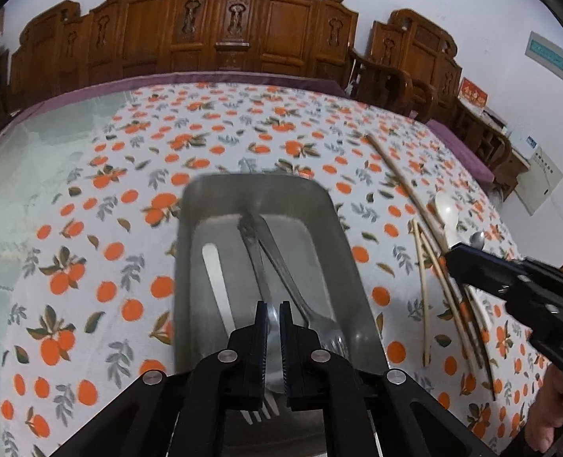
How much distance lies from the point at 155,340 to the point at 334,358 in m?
0.141

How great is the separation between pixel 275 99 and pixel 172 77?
714mm

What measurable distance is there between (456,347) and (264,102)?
523 mm

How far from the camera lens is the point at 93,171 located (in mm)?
252

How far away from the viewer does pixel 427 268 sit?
24.9 cm

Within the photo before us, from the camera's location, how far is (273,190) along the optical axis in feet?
0.739

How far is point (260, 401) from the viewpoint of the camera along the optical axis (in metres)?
0.061

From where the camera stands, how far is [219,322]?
169mm

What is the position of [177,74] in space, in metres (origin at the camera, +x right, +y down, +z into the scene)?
(-0.463, -0.715, 0.873)

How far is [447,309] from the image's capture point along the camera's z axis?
0.714 feet

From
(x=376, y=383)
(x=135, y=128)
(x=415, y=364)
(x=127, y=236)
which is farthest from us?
(x=135, y=128)

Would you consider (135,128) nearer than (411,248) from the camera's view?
No

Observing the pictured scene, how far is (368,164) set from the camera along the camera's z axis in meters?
0.366

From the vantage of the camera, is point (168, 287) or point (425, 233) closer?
point (168, 287)

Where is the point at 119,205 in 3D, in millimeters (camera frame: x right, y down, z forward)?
(-178, -29, 224)

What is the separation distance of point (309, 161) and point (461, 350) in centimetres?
31.1

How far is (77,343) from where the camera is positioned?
0.128 meters
